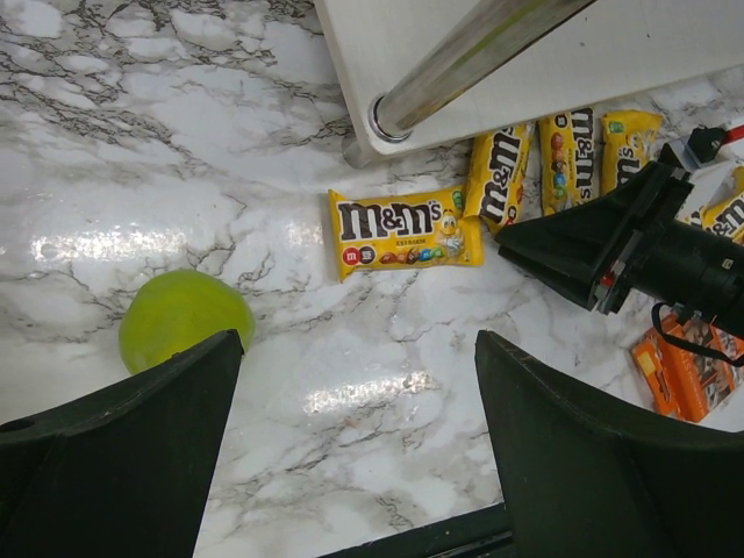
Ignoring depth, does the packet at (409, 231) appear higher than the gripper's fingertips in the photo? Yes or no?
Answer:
yes
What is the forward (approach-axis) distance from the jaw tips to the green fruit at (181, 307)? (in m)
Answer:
0.06 metres
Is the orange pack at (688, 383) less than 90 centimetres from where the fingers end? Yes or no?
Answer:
yes
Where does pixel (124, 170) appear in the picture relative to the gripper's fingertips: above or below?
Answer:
above
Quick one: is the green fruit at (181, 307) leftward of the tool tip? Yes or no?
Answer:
yes
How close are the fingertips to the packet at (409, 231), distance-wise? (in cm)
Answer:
19 centimetres
